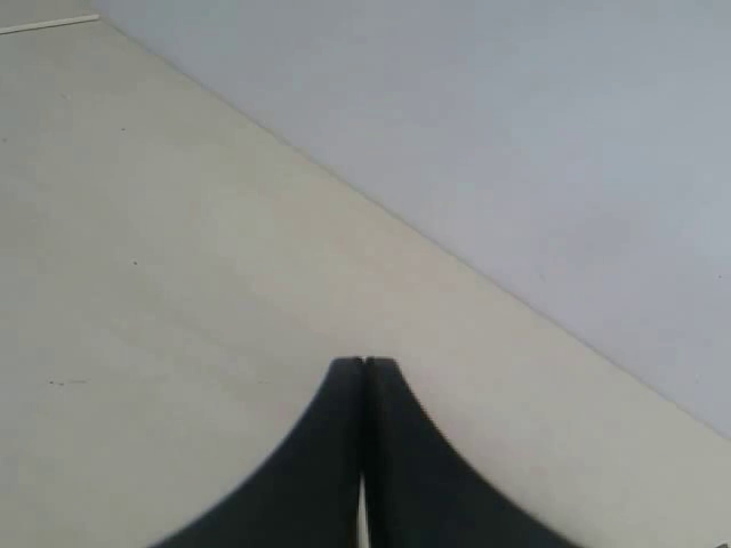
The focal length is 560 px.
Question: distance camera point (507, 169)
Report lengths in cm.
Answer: The camera sees point (507, 169) at a depth of 61.8 centimeters.

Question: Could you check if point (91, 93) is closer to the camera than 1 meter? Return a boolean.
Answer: true

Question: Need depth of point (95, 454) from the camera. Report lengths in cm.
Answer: Point (95, 454) lies at roughly 27.7 centimeters from the camera.

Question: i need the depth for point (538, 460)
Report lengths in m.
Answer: Point (538, 460) has a depth from the camera of 0.472 meters.

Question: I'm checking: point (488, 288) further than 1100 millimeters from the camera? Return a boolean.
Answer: false

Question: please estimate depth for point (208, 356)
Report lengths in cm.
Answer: Along the camera's viewing axis, point (208, 356) is 35.9 centimeters out.

